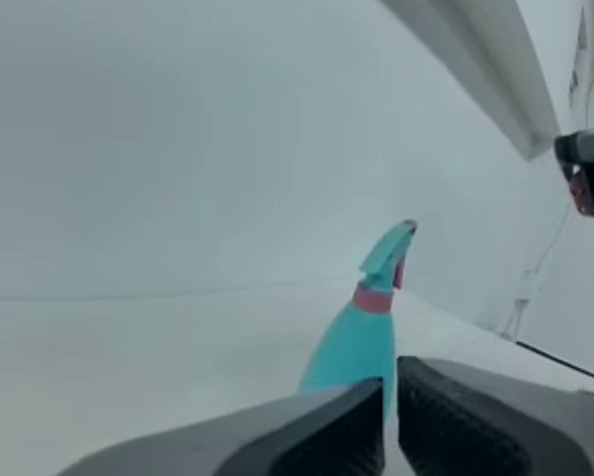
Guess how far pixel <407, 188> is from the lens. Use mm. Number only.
690

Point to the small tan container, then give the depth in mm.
can't see any small tan container

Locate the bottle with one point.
<359, 340>

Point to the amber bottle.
amber bottle not visible

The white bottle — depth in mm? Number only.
no white bottle visible

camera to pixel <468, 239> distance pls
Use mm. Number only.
1022

